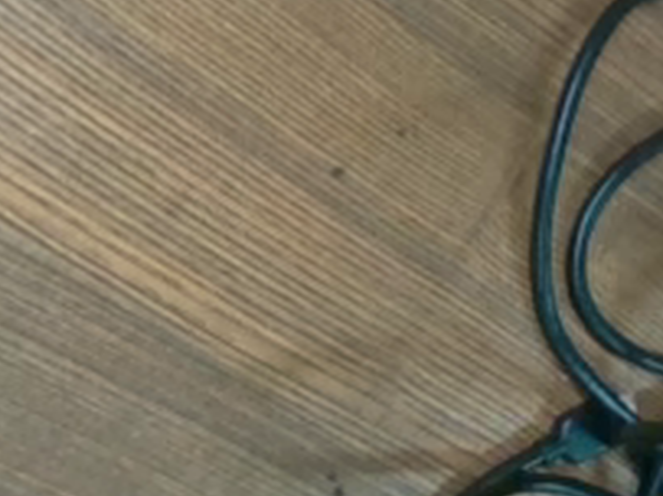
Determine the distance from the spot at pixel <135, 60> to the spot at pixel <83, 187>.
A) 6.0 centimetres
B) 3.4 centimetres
B)
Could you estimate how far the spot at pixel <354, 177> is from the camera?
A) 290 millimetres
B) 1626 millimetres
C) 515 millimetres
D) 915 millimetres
A)
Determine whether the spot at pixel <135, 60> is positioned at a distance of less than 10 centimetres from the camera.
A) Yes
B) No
B)
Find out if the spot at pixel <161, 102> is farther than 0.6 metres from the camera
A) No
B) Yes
A)
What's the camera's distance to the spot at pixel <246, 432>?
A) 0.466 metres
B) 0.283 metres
B)
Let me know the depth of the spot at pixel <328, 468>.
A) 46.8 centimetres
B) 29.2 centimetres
B)
